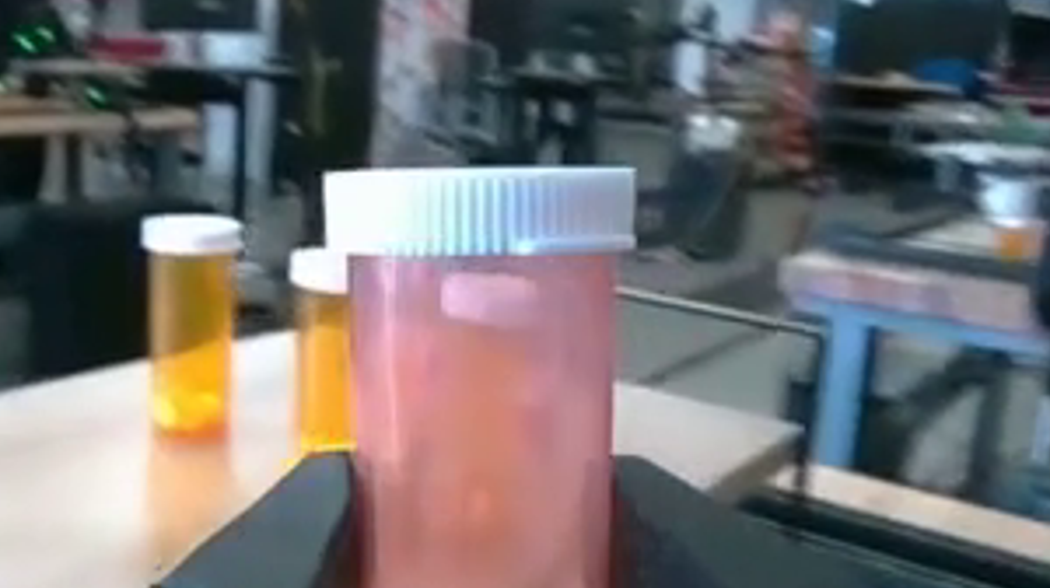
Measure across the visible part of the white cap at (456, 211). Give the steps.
True size ≈ 2.6 cm
Opposite edges: (327, 211), (631, 211)
Apparent size = 631 - 327 = 304 px
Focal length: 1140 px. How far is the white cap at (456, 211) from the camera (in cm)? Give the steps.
Depth = focal length × true size / apparent size = 1140 × 2.6 / 304 = 9.8 cm
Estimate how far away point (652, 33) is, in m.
4.990
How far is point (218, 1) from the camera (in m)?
3.886
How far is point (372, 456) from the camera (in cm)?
9.9
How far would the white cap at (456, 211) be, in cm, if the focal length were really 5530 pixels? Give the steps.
Depth = focal length × true size / apparent size = 5530 × 2.6 / 304 = 47.3 cm
